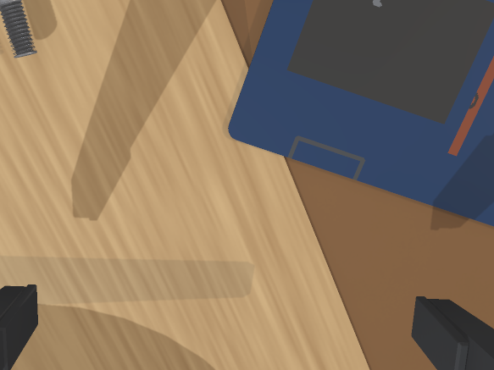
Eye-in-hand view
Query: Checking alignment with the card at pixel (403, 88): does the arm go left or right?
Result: Right
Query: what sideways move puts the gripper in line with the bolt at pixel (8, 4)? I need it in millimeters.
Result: 52 millimeters to the left
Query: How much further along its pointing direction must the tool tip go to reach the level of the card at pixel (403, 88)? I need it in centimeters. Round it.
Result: 2 centimeters
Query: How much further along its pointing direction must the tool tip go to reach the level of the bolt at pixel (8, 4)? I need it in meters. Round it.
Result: 0.01 meters
